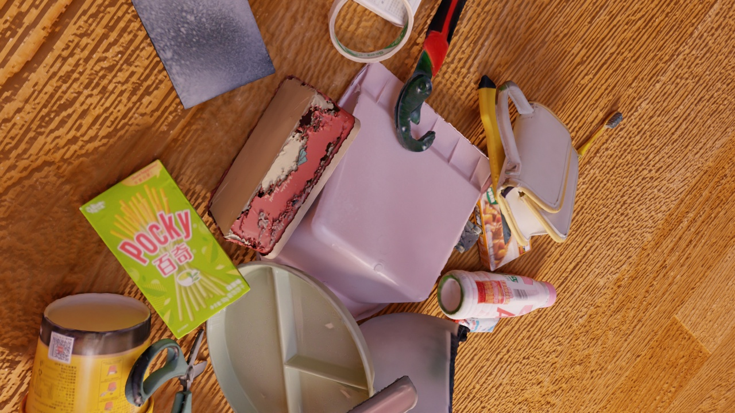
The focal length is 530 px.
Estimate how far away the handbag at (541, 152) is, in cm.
63.9
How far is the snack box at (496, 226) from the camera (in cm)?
73.1
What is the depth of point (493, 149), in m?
0.636
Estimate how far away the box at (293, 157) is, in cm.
52.2
